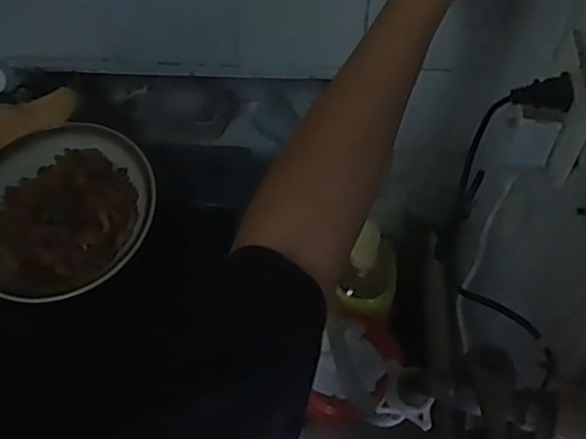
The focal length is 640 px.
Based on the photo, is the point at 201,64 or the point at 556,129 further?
the point at 201,64

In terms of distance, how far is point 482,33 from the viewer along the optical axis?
2.286 feet

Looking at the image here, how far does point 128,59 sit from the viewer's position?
0.772 meters

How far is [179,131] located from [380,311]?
1.252 ft

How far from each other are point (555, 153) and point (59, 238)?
1.559 feet

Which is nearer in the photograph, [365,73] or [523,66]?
[365,73]

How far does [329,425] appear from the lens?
750 millimetres

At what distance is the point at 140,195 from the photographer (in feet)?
2.272

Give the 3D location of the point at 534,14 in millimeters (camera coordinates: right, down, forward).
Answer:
(232, -198, 621)

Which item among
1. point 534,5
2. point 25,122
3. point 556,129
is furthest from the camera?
point 25,122

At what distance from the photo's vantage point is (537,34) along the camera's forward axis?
0.623m

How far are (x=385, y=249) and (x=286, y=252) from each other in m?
0.409

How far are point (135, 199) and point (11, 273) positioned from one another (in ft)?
0.486

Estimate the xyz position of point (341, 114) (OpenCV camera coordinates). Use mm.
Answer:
(31, -67, 408)

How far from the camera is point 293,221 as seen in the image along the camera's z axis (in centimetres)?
40.0

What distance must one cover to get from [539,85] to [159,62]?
44.9cm

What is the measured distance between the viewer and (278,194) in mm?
400

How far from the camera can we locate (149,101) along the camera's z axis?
2.948 feet

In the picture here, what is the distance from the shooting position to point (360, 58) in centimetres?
42.2

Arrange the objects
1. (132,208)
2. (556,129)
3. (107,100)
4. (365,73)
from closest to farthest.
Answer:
(365,73), (556,129), (132,208), (107,100)

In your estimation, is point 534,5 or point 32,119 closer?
point 534,5

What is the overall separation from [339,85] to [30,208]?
1.313 ft

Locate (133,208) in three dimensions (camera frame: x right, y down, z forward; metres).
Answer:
(-0.172, -0.012, 0.685)
